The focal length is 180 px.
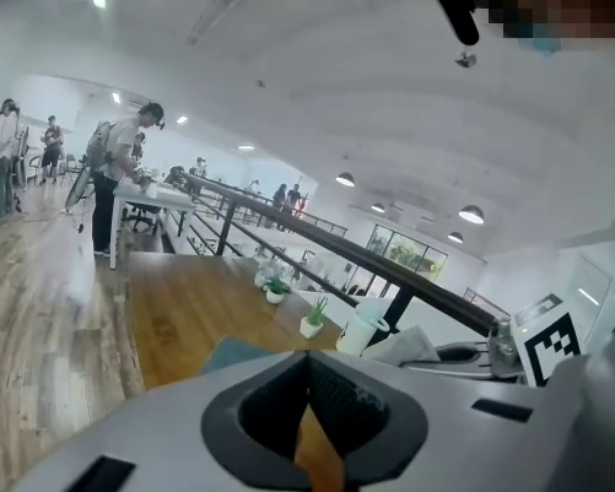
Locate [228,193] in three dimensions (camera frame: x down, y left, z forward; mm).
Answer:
(-431, 627, 1410)

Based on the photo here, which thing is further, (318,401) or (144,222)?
(144,222)

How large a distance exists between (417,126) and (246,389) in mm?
4058

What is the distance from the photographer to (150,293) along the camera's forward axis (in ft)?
1.291

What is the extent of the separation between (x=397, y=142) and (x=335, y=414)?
4472 mm

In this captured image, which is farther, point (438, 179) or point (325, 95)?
point (438, 179)

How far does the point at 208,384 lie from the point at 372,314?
451mm

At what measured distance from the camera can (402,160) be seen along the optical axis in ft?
12.627

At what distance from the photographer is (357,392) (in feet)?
0.200

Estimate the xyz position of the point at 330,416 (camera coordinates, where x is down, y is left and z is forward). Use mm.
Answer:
(86, -12, 72)

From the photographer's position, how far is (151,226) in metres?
2.456

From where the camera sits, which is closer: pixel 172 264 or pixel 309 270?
pixel 172 264

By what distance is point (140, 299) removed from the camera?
14.04 inches

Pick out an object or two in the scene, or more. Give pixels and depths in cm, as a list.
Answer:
- notebook (233, 353): 32.8 cm

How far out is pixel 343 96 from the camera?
9.698 ft

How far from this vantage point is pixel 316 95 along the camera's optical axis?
10.449ft

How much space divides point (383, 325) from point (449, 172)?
4369mm

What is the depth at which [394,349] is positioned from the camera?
0.184 metres
